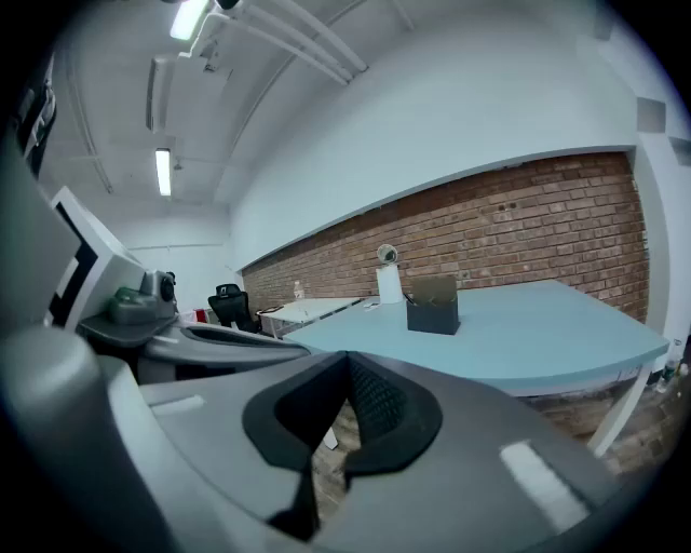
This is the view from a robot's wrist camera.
**Question:** Is pixel column 382, row 205 farther from the camera than the pen holder seen at column 433, row 304, or is it the other way around?
**Answer:** Farther: pixel column 382, row 205

**Question:** Is pixel column 303, row 282 farther from the camera than pixel column 332, row 227, or is it the other way around?
**Answer:** Farther: pixel column 303, row 282

**Question:** Is pixel column 418, row 312 farther from the camera than pixel column 415, row 210, or is it the other way around?
**Answer:** Farther: pixel column 415, row 210

**Question:** Is pixel column 397, row 137 farther from the camera than pixel column 290, row 230, or is it the other way around?
**Answer:** Farther: pixel column 290, row 230

**Question:** For the log: distance between pixel column 415, row 210 and the pen holder seen at column 433, row 304?
**Answer:** Somewhere around 74.4 centimeters.

**Question:** What's the straight distance from pixel column 303, row 282 over to pixel column 397, row 137?
**Answer:** ~157.1 centimeters

**Question:** How far does pixel column 332, row 227 sit from pixel column 418, row 312?
**Answer:** Straight line: 115.0 centimeters.

**Question:** How long would a straight line from pixel column 382, row 205 to pixel column 290, row 230 be?
**Answer:** Best guess: 100.1 centimeters.

